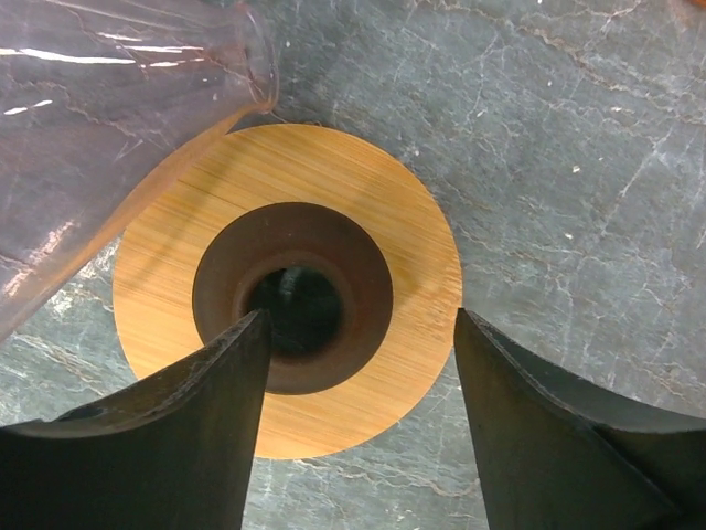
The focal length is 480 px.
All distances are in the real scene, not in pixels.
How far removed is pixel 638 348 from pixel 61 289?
0.747 feet

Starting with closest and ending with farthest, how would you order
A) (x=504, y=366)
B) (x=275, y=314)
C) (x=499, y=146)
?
(x=504, y=366)
(x=275, y=314)
(x=499, y=146)

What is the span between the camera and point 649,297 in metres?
0.19

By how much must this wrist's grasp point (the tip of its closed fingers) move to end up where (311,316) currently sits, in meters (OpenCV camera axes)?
(-0.017, -0.001, 0.009)

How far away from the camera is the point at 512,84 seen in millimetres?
173

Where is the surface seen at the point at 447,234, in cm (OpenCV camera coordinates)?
(3.4, -1.1, 16.8)

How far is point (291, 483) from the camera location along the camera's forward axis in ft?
0.63

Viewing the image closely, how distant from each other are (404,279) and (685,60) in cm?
14.0

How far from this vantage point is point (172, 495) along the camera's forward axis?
7.6cm

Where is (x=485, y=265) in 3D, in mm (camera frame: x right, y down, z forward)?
(52, 0, 184)

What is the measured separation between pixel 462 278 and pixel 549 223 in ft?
0.13

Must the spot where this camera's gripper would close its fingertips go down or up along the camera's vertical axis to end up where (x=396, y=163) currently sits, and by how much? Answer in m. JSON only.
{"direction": "up", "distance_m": 0.052}

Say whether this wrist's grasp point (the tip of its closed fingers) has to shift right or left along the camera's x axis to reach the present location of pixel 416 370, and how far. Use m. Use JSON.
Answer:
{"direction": "right", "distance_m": 0.021}

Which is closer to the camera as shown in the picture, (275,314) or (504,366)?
(504,366)

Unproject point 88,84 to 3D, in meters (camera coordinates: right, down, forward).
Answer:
(-0.086, -0.059, 0.158)

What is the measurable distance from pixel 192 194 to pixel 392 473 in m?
0.13

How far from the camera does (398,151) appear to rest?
0.17 metres

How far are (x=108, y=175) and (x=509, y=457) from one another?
15.0cm

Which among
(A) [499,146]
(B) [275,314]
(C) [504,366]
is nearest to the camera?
(C) [504,366]

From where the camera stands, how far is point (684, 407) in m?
0.21

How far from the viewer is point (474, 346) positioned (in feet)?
0.41

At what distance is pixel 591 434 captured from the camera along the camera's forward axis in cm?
6.0

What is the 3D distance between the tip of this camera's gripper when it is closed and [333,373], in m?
0.03

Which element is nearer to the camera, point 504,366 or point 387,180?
point 504,366

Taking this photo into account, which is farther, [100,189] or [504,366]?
[100,189]

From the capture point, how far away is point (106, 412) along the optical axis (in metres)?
0.08

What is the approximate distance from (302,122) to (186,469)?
0.12m
